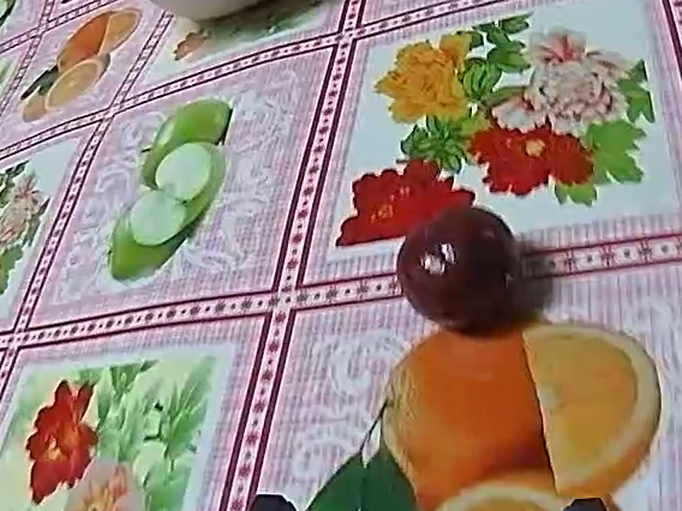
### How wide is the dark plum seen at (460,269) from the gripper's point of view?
About 1.1 in.

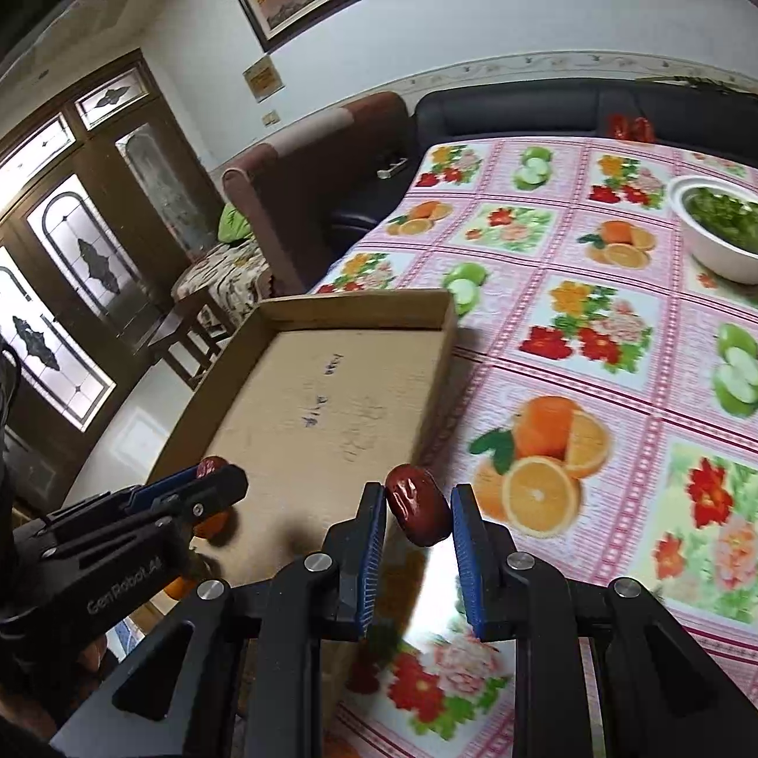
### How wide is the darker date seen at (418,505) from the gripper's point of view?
About 0.7 in.

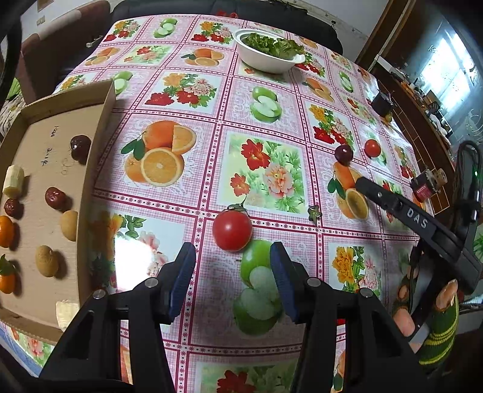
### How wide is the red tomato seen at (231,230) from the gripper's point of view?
About 1.3 in.

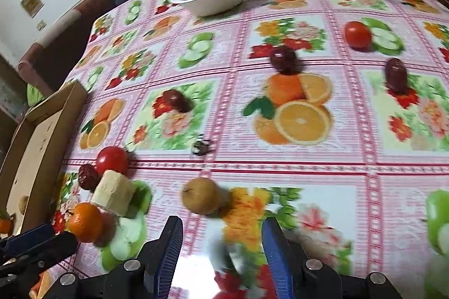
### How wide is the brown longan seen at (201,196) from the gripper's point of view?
About 1.0 in.

